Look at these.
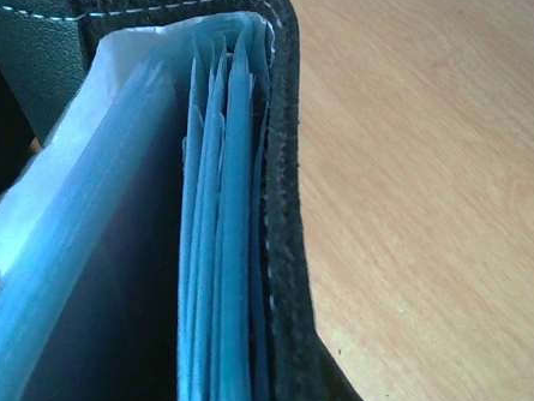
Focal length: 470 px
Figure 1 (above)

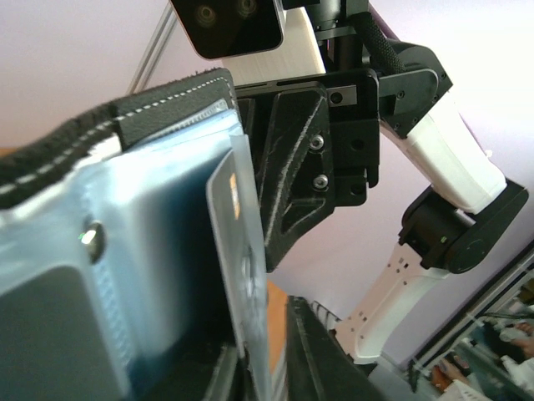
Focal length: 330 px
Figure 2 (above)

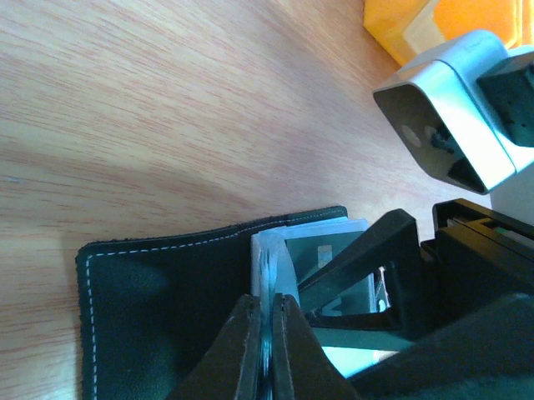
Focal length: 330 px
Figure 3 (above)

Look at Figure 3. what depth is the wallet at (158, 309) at 114 millimeters
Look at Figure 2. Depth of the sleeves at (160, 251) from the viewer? 63 millimeters
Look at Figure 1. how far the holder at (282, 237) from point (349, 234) 381 millimeters
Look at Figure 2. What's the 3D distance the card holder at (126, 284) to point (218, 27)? 122 millimeters
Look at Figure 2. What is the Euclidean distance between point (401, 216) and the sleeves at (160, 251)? 782 millimeters
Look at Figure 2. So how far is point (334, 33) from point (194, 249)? 200 millimeters
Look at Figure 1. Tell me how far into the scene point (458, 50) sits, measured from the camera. 434 millimeters
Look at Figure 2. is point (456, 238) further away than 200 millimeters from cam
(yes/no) Yes
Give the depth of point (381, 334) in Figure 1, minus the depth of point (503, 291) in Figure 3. 317 millimeters
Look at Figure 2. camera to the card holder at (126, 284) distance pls 57 millimeters
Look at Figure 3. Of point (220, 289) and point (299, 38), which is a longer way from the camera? Point (299, 38)
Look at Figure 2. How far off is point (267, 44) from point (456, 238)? 344 millimeters
